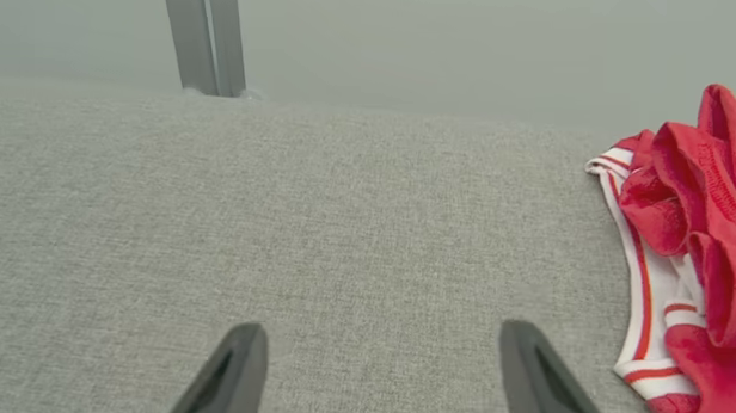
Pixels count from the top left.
Measured from the camera, the point at 734,22 sits behind the point at 184,158 by 0.30 m.
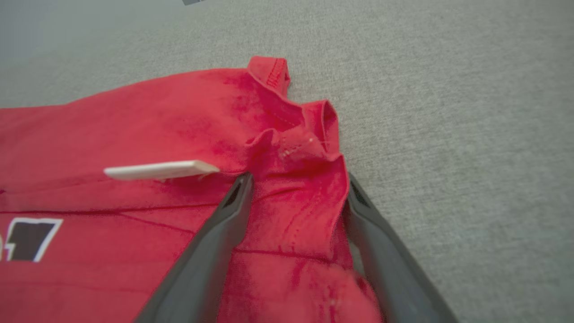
Measured from the camera, the point at 499,31 sits behind the point at 345,194 by 0.05 m.
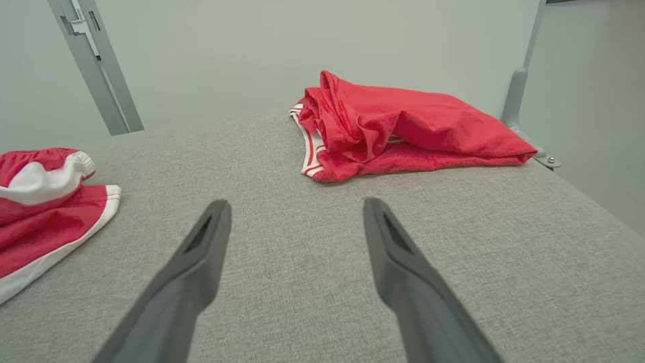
Measured from the camera, the point at 635,187 sits behind the point at 292,230 by 0.63 m.
